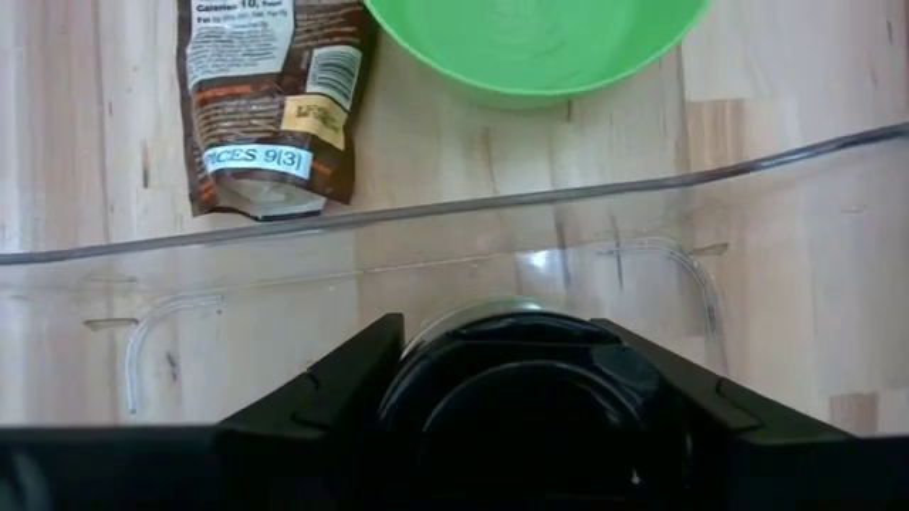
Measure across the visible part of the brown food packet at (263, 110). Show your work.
True size ≈ 6.6 cm
Endpoints: (182, 110), (357, 110)
Size in the image = 357 - 182 = 175 px
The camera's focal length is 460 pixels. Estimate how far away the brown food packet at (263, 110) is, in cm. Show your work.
Depth = focal length * true size / size in the image = 460 * 6.6 / 175 = 17.3 cm
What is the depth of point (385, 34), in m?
0.181
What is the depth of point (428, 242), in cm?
17.9
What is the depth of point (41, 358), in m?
0.178
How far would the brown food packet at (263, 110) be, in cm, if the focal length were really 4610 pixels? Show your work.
Depth = focal length * true size / size in the image = 4610 * 6.6 / 175 = 173.9 cm
